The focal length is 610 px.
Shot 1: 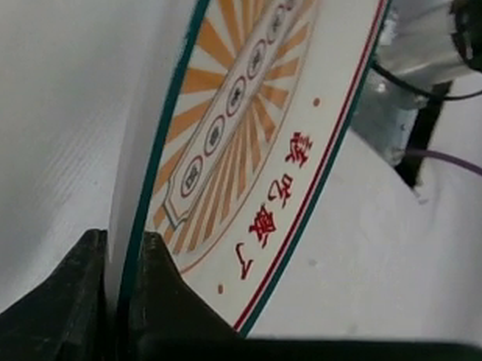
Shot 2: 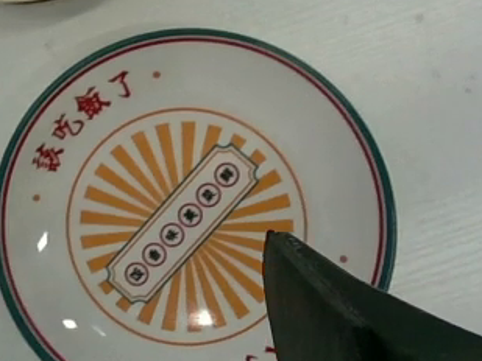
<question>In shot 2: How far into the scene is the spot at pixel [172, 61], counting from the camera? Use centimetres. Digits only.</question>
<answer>30.3</answer>
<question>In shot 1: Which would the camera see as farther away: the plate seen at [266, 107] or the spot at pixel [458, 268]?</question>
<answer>spot at pixel [458, 268]</answer>
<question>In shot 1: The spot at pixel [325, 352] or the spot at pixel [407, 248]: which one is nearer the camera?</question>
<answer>spot at pixel [325, 352]</answer>
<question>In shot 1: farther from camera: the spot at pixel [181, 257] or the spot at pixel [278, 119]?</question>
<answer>spot at pixel [278, 119]</answer>
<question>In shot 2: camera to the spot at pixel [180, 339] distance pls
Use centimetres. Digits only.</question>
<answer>31.7</answer>
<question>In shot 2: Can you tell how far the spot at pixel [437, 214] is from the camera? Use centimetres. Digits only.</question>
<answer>33.9</answer>
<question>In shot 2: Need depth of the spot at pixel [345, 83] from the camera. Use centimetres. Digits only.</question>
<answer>33.1</answer>
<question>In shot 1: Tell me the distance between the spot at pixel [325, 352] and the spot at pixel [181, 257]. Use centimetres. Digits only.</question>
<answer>14.8</answer>
